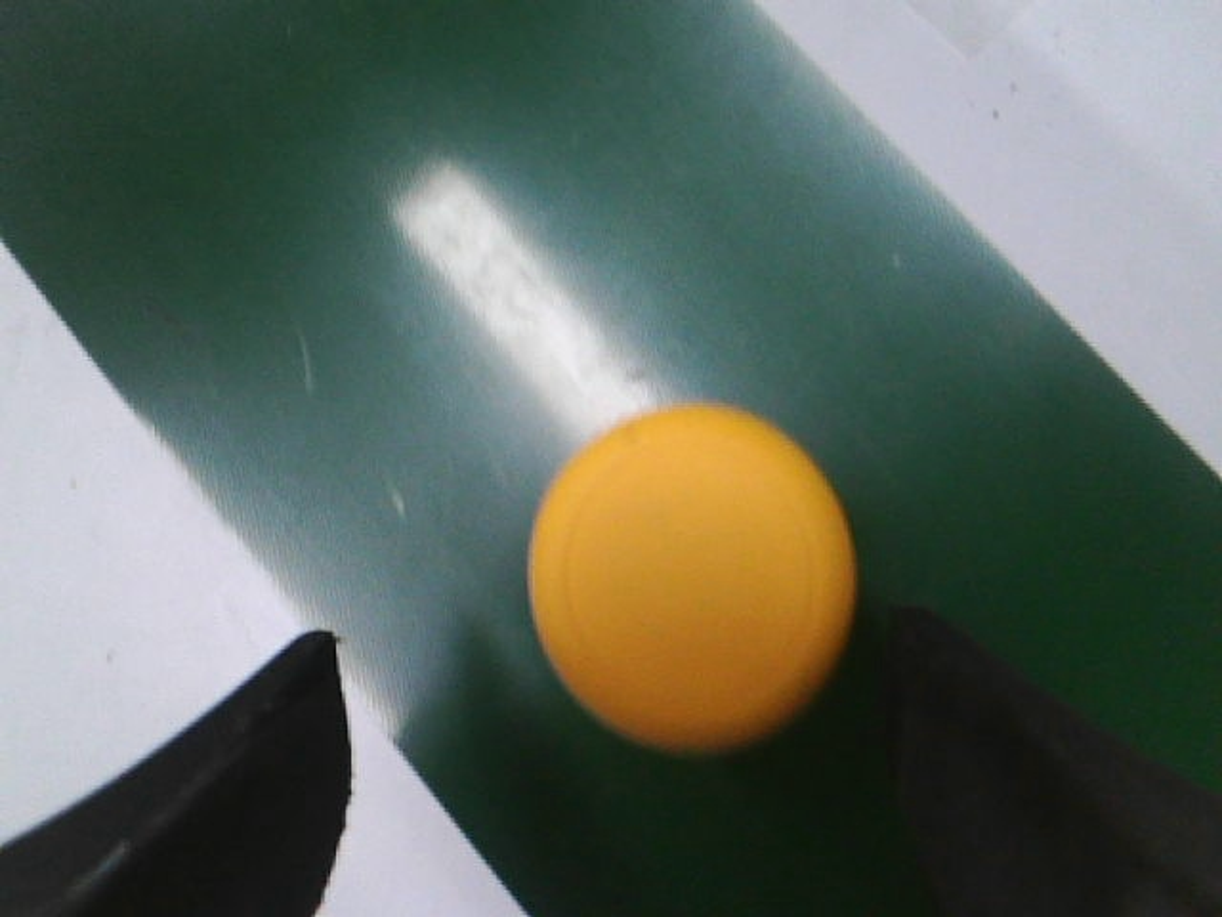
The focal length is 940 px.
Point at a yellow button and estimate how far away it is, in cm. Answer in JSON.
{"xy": [694, 568], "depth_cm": 11.0}
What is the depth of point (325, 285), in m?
0.196
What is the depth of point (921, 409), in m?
0.178
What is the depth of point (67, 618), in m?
0.269
